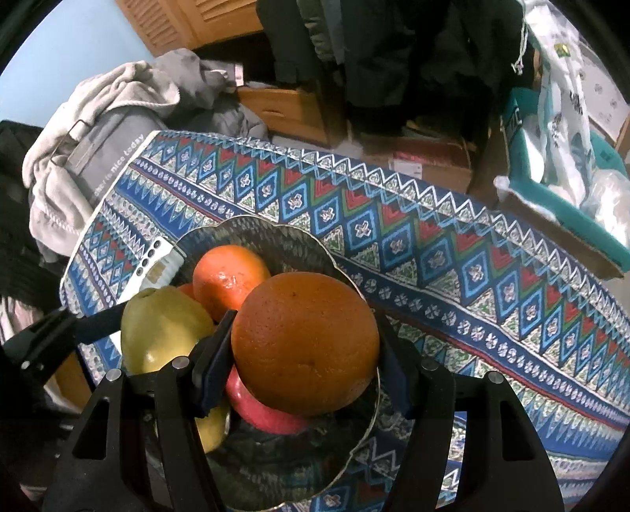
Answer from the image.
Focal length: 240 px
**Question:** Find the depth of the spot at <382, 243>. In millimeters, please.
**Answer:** About 198 mm from the camera.

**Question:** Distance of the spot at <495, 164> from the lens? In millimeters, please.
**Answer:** Approximately 292 mm.

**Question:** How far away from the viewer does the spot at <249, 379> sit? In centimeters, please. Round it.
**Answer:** Estimated at 8 cm.

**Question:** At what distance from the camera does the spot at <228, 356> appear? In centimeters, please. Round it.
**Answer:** It's about 9 cm away.

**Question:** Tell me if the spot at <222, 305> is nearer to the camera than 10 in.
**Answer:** Yes

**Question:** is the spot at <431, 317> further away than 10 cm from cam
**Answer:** Yes

